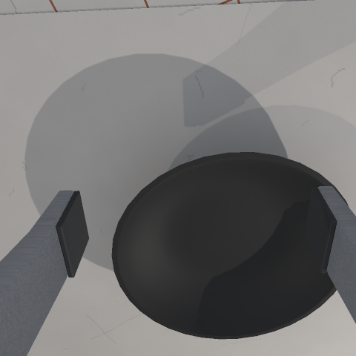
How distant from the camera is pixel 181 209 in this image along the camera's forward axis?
214 mm

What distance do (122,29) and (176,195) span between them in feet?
0.292

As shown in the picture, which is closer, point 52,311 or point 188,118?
point 188,118

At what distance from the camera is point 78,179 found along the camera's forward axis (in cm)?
20.9

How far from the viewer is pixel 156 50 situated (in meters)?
0.173

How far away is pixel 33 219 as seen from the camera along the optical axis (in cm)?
22.4

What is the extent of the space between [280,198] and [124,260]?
0.314ft

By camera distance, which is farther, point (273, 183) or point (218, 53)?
point (273, 183)

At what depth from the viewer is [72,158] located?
20.3cm

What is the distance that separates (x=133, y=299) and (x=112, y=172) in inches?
3.03

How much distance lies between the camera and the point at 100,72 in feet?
0.588

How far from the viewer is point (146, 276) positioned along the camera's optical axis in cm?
22.5

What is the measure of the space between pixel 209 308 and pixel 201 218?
0.067 meters

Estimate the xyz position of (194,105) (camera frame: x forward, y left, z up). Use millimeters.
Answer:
(186, -9, 37)

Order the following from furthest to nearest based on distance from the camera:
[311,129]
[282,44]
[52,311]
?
1. [52,311]
2. [311,129]
3. [282,44]

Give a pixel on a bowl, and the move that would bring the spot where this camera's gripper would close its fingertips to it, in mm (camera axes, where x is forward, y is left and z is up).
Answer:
[222,247], offset (79, -21, -29)

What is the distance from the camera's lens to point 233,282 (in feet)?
0.791

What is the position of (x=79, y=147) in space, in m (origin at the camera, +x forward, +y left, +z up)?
(0.199, 0.053, 0.017)
